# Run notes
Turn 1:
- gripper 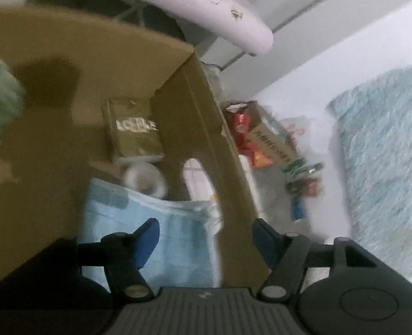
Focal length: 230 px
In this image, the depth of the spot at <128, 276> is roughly 6.1 cm.
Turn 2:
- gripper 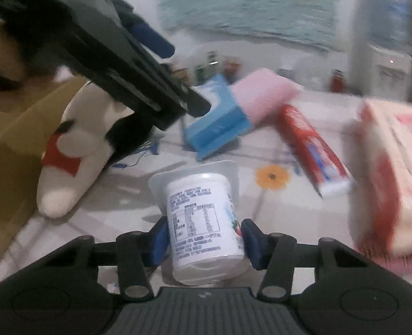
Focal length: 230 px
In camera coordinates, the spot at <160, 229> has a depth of 11.1 cm.
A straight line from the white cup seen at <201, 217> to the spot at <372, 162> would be 18.8 cm long.
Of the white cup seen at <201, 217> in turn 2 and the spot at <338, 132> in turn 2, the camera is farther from the spot at <338, 132> in turn 2.
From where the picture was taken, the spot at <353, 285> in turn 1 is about 5.1 cm away.
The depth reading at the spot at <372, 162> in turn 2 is 18.8 cm.
